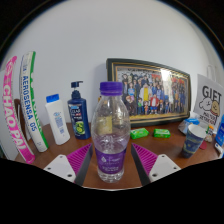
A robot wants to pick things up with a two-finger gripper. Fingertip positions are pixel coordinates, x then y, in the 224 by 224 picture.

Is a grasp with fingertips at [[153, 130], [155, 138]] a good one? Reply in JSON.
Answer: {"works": true}

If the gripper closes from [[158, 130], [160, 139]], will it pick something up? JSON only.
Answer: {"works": true}

